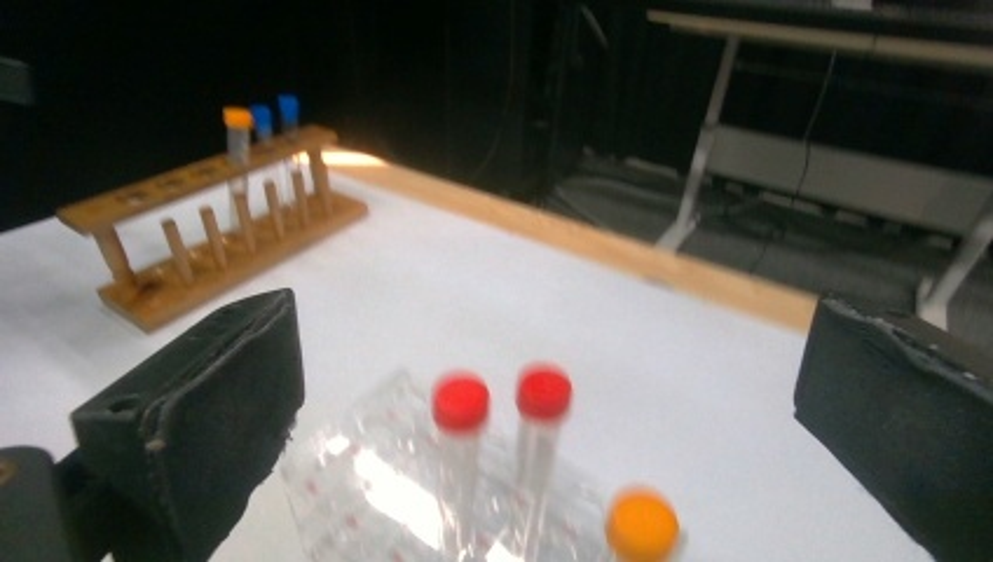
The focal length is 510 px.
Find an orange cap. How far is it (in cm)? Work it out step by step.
Pixel: (642, 523)
Edges: (607, 524), (678, 524)
Size in the image = 678 - 607 = 71 px
Actual size ~ 2.1 cm
Distance = focal length * actual size / size in the image = 510 * 2.1 / 71 = 15.1 cm
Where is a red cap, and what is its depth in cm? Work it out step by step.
Pixel: (542, 385)
Edges: (544, 364), (544, 420)
Size in the image = 420 - 364 = 56 px
Actual size ~ 2.2 cm
Distance = focal length * actual size / size in the image = 510 * 2.2 / 56 = 20.0 cm
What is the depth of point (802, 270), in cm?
166.4
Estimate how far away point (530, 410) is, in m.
0.19
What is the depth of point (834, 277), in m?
1.64
